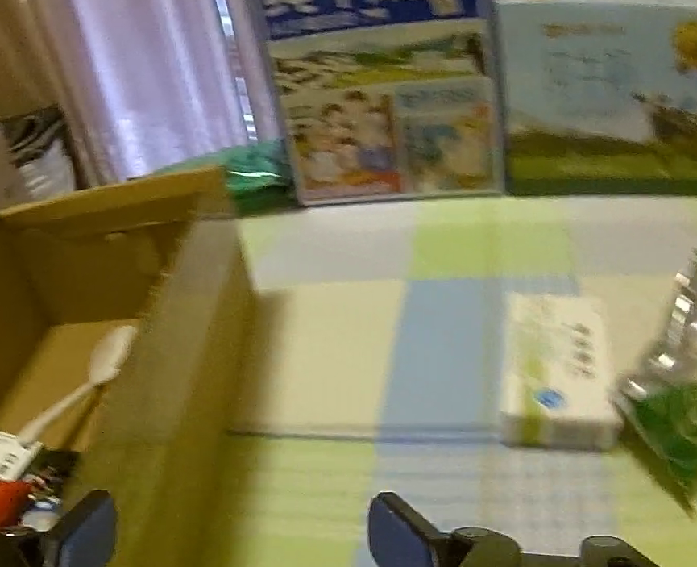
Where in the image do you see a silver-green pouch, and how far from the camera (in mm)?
(686, 398), 302 mm

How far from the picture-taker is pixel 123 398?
0.238m

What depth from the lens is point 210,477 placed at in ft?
1.111

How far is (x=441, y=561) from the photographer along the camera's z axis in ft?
0.302

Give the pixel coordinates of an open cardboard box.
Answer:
(195,333)

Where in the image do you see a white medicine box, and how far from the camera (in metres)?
(558, 369), 0.358 metres

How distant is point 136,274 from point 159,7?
1226 mm

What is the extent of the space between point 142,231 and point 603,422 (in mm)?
361

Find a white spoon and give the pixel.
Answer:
(99,377)

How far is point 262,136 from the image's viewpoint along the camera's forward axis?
159.7 centimetres

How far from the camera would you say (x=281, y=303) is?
503 mm

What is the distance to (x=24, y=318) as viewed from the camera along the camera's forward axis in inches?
18.81

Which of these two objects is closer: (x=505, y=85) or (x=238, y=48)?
(x=505, y=85)

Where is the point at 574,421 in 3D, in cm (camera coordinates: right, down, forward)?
(13.3, 7.4, 32.4)

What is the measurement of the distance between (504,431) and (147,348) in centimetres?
20.8

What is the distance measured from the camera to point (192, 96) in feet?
5.150

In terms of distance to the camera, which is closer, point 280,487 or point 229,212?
point 280,487

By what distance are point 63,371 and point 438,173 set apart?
40.5cm

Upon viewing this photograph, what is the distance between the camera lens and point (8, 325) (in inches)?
17.87

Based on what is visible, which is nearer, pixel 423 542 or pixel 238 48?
pixel 423 542

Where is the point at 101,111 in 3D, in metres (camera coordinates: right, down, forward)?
(-0.668, -0.497, 1.538)
